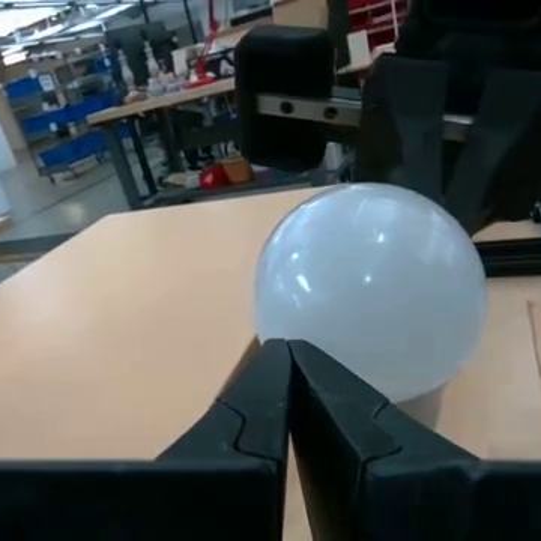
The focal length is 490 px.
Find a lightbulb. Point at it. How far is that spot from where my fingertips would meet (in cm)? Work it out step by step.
Where the fingertips would meet: pixel (289, 359), depth ≈ 11.0 cm
Lightbulb: pixel (371, 292), depth ≈ 11.3 cm
Ahead = object depth - fingertip depth = 11.3 - 11.0 = 0.3 cm
Right of the fingertips ≈ 1.9 cm
Down from the fingertips ≈ -1.5 cm
Straight-line distance = √(ahead² + right² + down²) = √(0.3² + 1.9² + (-1.5)²) = 2.4 cm
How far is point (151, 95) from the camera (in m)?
2.526
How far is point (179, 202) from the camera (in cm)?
269.8
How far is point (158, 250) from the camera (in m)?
1.017
